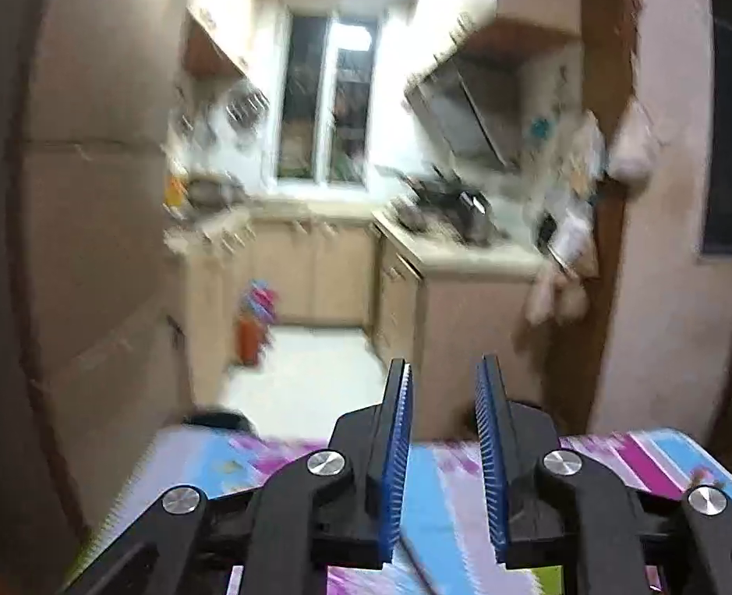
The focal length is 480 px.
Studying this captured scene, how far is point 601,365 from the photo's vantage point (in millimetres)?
1439

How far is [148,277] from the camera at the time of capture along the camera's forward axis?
102.6cm

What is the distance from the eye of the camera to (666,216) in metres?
1.330

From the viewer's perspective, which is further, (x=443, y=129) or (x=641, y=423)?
(x=443, y=129)

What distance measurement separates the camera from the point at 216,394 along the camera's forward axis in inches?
80.70

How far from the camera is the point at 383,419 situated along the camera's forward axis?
0.097 m

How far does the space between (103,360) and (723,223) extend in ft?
6.561

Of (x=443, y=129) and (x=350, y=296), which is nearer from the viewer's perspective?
(x=443, y=129)

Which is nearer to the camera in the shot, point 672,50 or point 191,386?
point 672,50

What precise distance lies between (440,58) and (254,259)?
5.373ft

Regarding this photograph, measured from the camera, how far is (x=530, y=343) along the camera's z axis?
1.710 metres

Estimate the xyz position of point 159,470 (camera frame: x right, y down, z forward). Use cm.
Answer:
(-25.9, 21.5, 52.8)

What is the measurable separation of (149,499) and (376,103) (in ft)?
10.749

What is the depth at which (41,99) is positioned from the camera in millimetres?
531

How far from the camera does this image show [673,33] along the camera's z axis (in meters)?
1.167

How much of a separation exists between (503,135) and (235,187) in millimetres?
1651

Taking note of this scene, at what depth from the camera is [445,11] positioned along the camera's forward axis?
198.9 centimetres

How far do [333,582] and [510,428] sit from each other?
39.1cm

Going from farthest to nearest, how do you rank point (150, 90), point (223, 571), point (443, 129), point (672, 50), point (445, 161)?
1. point (445, 161)
2. point (443, 129)
3. point (672, 50)
4. point (150, 90)
5. point (223, 571)

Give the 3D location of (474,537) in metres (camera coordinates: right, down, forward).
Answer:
(0.104, 0.257, 0.455)

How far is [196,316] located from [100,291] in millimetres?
936

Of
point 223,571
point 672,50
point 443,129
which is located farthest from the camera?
point 443,129

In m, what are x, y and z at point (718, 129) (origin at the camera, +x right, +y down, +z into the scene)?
(1.283, -0.601, 1.338)
